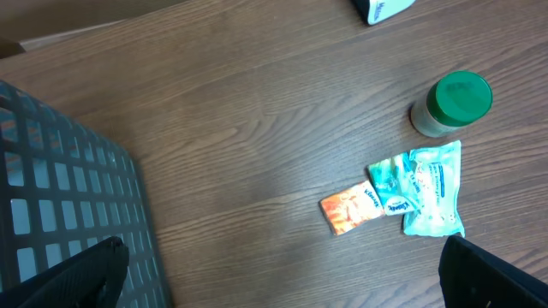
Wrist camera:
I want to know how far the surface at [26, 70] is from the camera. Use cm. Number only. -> 49.9
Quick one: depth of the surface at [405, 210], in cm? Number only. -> 36.6
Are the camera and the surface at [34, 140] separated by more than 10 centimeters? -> yep
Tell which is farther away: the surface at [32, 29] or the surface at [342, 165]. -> surface at [32, 29]
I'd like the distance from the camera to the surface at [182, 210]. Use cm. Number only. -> 42.7
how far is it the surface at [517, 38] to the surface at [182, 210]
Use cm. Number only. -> 57.8
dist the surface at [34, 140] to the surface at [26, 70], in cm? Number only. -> 39.3
